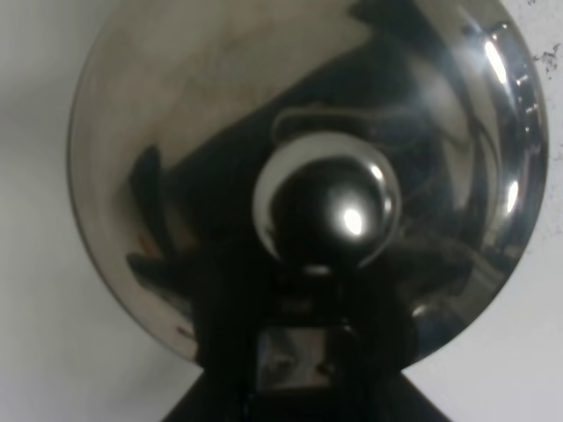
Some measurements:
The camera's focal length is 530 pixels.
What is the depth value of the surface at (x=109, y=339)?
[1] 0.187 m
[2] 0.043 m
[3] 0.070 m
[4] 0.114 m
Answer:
1
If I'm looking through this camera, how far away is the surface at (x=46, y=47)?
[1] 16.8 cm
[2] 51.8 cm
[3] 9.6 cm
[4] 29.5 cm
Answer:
1
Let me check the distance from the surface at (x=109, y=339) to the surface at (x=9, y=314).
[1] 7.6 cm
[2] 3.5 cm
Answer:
2
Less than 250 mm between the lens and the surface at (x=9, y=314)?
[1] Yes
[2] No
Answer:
1
